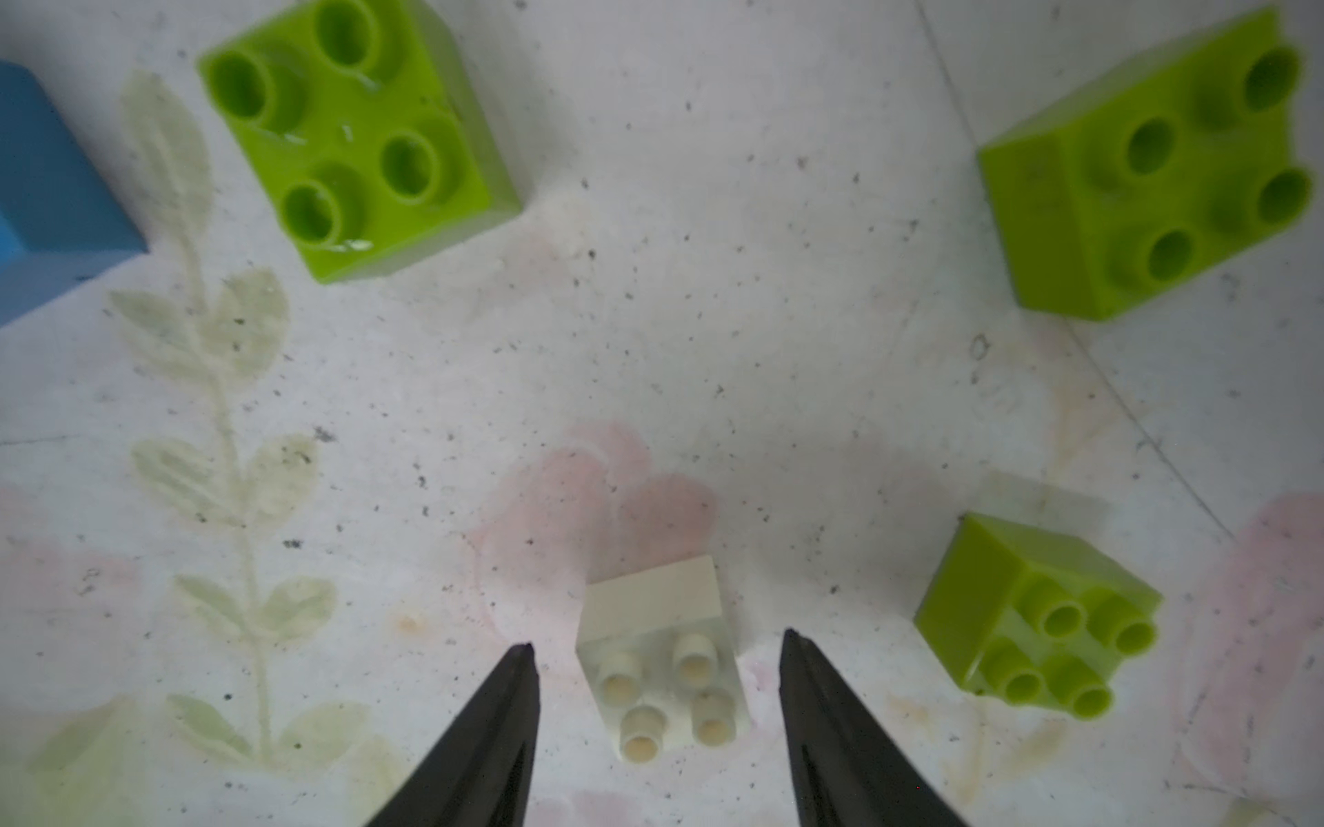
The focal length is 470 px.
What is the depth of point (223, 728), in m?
0.13
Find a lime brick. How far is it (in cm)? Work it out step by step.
Location: (1031, 618)
Opposite edges: (1000, 697), (1078, 538)
Size in pixels = √((1078 − 1000)² + (697 − 538)²) = 177 px
Physical size ≈ 3.9 cm
Distance = focal length × physical size / size in pixels = 470 × 3.9 / 177 = 10.4 cm
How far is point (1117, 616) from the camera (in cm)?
9.4
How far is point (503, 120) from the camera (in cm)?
8.5
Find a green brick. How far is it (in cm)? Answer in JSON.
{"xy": [1151, 176], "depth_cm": 6.9}
